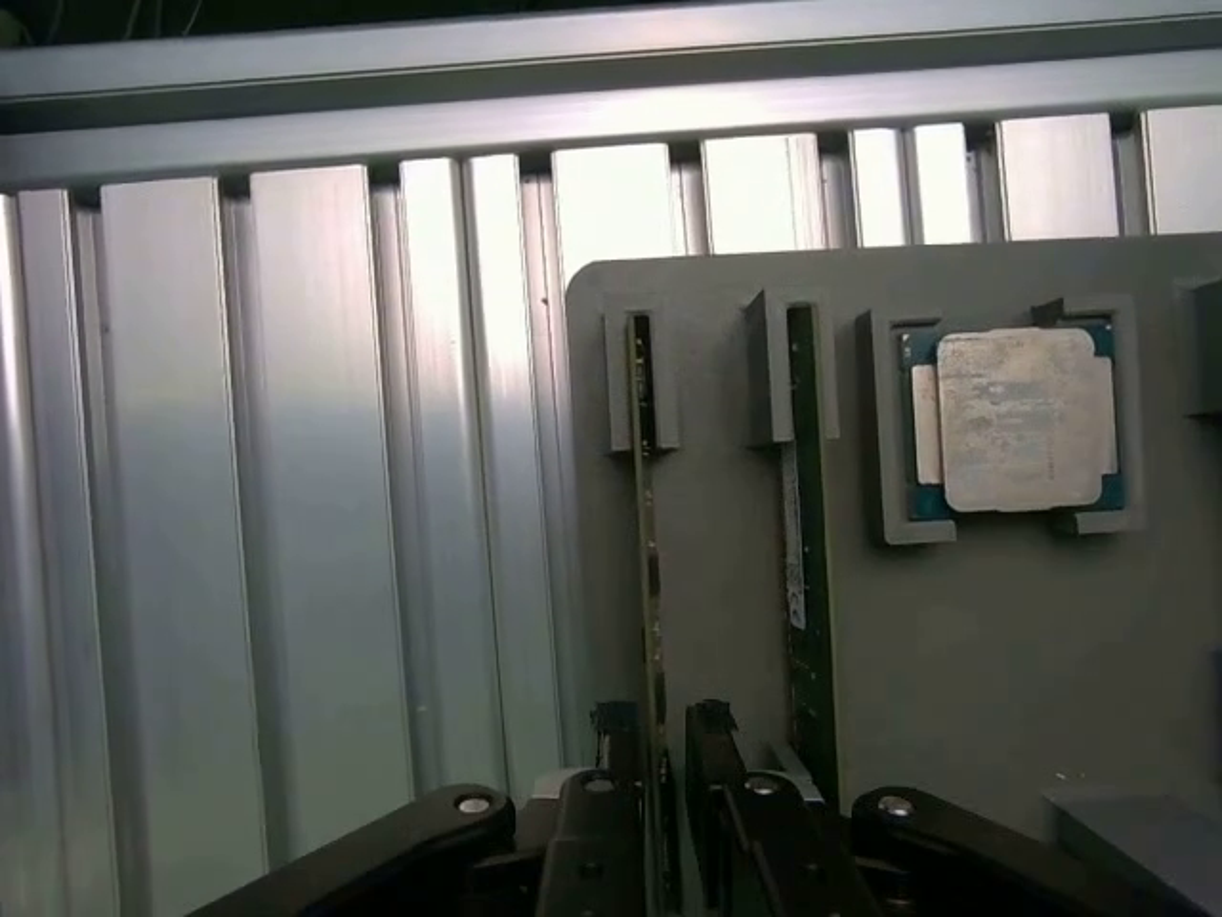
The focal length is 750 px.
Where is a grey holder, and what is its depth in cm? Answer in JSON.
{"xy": [957, 650], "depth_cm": 18.8}
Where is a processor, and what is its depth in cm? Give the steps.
Location: (1020, 423)
Opposite edges: (906, 427), (1113, 414)
Span in pixels = sqrt((1113 - 906)^2 + (427 - 414)^2) = 207 px
Real span: about 5.0 cm
Distance = focal length * real span / span in pixels = 750 * 5.0 / 207 = 18.1 cm
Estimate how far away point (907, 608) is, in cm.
18.8
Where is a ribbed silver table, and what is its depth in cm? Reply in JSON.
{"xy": [289, 478], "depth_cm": 19.5}
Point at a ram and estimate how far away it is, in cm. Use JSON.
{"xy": [653, 556], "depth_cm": 18.3}
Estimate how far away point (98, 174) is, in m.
0.195
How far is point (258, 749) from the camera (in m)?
0.193
